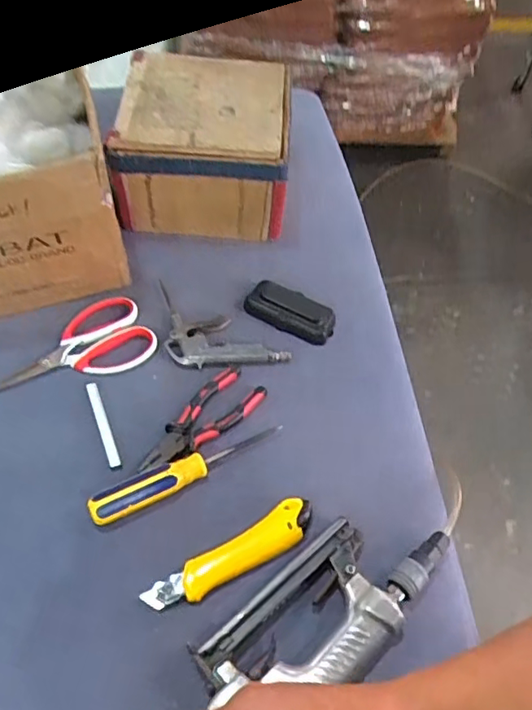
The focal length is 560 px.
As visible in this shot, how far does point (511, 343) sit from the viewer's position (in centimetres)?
168.6

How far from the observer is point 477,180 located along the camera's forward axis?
6.663 feet

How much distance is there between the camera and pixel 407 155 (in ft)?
6.631

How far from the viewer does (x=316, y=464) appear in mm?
575

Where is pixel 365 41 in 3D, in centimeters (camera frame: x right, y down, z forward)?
(32.0, -100.8, 181.4)

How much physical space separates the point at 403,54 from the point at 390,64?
0.048 meters

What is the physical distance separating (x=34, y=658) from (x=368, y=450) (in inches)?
14.23

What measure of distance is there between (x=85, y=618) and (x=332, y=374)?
0.354 metres

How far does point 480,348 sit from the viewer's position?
163.9cm

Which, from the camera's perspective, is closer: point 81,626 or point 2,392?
point 81,626

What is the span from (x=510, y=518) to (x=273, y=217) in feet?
3.228

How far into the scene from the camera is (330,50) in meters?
1.871

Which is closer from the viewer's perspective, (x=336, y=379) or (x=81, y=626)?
(x=81, y=626)

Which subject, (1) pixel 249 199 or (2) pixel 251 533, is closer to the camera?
(2) pixel 251 533

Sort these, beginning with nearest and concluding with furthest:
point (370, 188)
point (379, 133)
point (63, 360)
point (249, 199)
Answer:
1. point (63, 360)
2. point (249, 199)
3. point (370, 188)
4. point (379, 133)

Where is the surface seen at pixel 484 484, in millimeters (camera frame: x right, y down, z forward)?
(533, 315, 1378)

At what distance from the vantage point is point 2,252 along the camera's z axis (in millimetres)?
584

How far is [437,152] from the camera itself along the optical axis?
2069mm

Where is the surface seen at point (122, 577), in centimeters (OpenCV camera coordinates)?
(-12.8, 19.8, 50.2)

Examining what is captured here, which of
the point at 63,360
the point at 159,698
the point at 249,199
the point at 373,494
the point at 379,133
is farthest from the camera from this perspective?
the point at 379,133

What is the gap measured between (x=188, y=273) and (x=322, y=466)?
1.002 ft

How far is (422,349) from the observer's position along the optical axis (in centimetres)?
164.3

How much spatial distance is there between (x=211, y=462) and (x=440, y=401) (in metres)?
1.196
